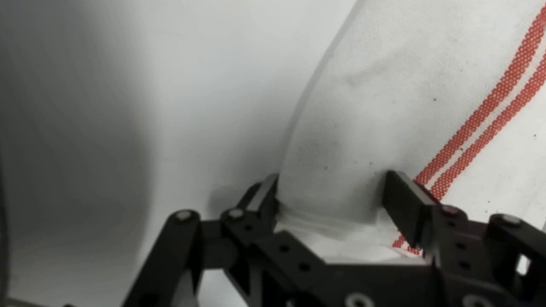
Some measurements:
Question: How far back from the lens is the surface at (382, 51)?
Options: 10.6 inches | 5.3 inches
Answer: 5.3 inches

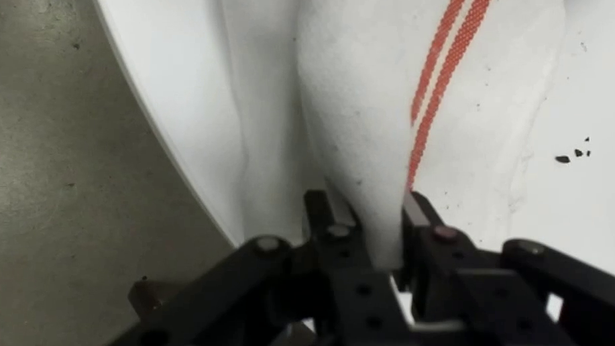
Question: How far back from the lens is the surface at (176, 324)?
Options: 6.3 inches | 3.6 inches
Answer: 3.6 inches

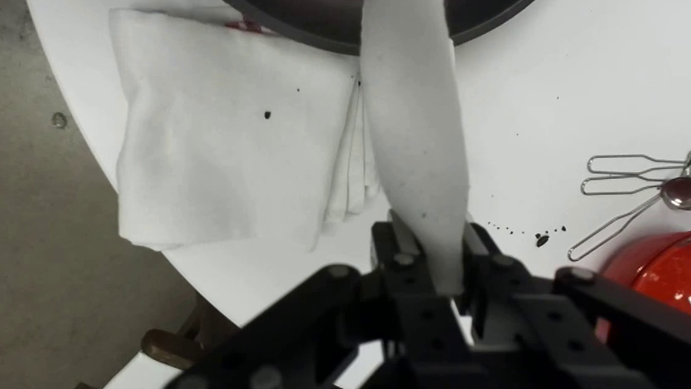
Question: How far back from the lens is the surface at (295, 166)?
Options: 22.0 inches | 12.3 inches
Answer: 12.3 inches

